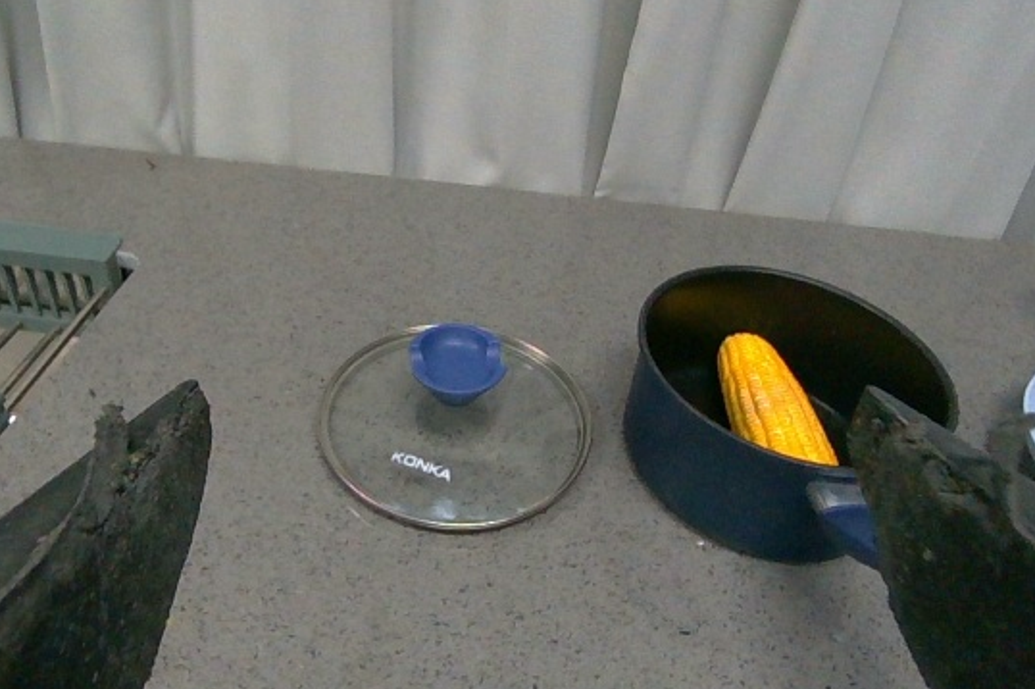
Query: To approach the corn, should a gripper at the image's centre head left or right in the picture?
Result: Right.
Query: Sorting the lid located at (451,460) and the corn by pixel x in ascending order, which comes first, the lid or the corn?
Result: The lid.
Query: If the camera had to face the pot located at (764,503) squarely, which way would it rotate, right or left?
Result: Right.
